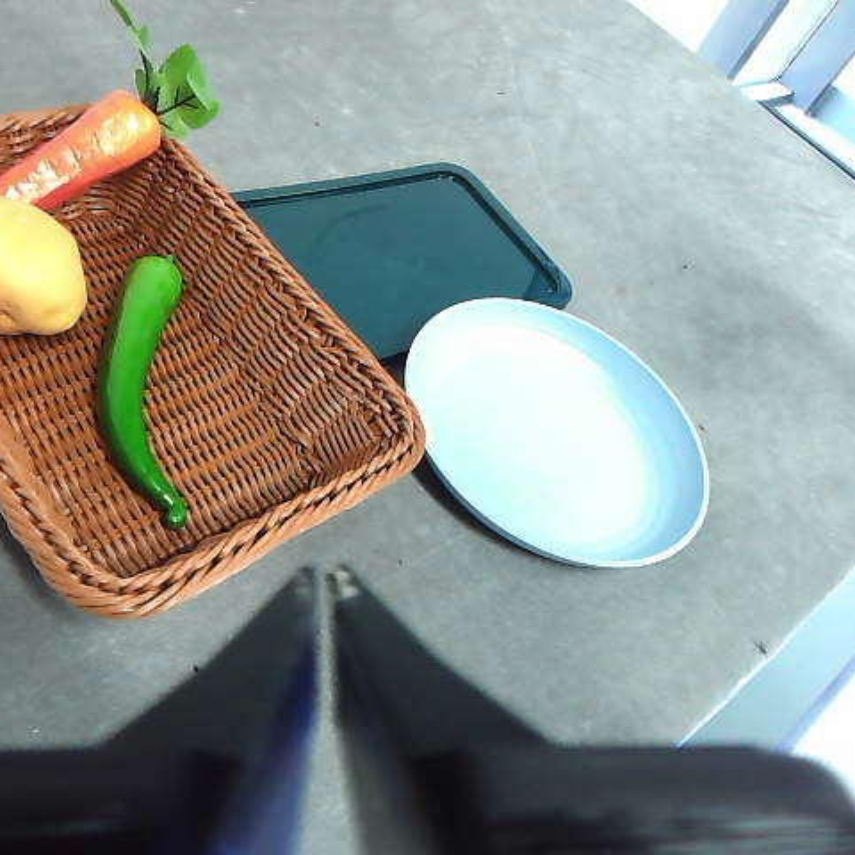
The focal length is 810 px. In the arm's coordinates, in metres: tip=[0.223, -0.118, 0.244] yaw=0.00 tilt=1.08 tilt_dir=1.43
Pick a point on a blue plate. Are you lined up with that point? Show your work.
Blue plate: at (553, 428)
Where the gripper would land if lowered straight down: below the image
Error right in the image: about 0.212 m
Error up in the image: about 0.270 m
Image right, in the arm's axes = (cos(yaw), sin(yaw)) = (cos(0.00), sin(0.00)) = (1.000, 0.000)
Image up, in the arm's axes = (-sin(yaw), cos(yaw)) = (0.000, 1.000)
Move = error right * image right + error up * image up = 0.212 * (1.000, 0.000) + 0.270 * (0.000, 1.000) = (0.212, 0.270) m
Target = tip + move = (0.223, -0.118) + (0.212, 0.270) = (0.435, 0.152) m
Length of the move = sqrt(0.212^2 + 0.270^2) = 0.343 m
Lined up (within 0.02 m)? 0.343 >= 0.02, so no
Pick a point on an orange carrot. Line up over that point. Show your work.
Orange carrot: at (82, 152)
Where the gripper would land if lowered straight down: below the image
Error right in the image: about -0.096 m
Error up in the image: about 0.339 m
Image right, in the arm's axes = (cos(yaw), sin(yaw)) = (cos(0.00), sin(0.00)) = (1.000, 0.000)
Image up, in the arm's axes = (-sin(yaw), cos(yaw)) = (0.000, 1.000)
Move = error right * image right + error up * image up = -0.096 * (1.000, 0.000) + 0.339 * (0.000, 1.000) = (-0.096, 0.339) m
Target = tip + move = (0.223, -0.118) + (-0.096, 0.339) = (0.127, 0.221) m
Length of the move = sqrt((-0.096)^2 + 0.339^2) = 0.352 m
Lined up already (within 0.02 m)? 0.352 >= 0.02, so no
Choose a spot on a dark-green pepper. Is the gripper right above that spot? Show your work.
Dark-green pepper: at (129, 380)
Where the gripper would land if lowered straight down: below the image
Error right in the image: about -0.050 m
Error up in the image: about 0.214 m
Image right, in the arm's axes = (cos(yaw), sin(yaw)) = (cos(0.00), sin(0.00)) = (1.000, 0.000)
Image up, in the arm's axes = (-sin(yaw), cos(yaw)) = (0.000, 1.000)
Move = error right * image right + error up * image up = -0.050 * (1.000, 0.000) + 0.214 * (0.000, 1.000) = (-0.050, 0.214) m
Target = tip + move = (0.223, -0.118) + (-0.050, 0.214) = (0.173, 0.096) m
Length of the move = sqrt((-0.050)^2 + 0.214^2) = 0.220 m
Lined up (within 0.02 m)? 0.220 >= 0.02, so no
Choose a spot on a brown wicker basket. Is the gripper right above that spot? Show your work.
Brown wicker basket: at (276, 455)
Where the gripper would land if lowered straight down: below the image
Error right in the image: about 0.030 m
Error up in the image: about 0.202 m
Image right, in the arm's axes = (cos(yaw), sin(yaw)) = (cos(0.00), sin(0.00)) = (1.000, 0.000)
Image up, in the arm's axes = (-sin(yaw), cos(yaw)) = (0.000, 1.000)
Move = error right * image right + error up * image up = 0.030 * (1.000, 0.000) + 0.202 * (0.000, 1.000) = (0.030, 0.202) m
Target = tip + move = (0.223, -0.118) + (0.030, 0.202) = (0.253, 0.084) m
Length of the move = sqrt(0.030^2 + 0.202^2) = 0.204 m
Lined up (within 0.02 m)? 0.204 >= 0.02, so no
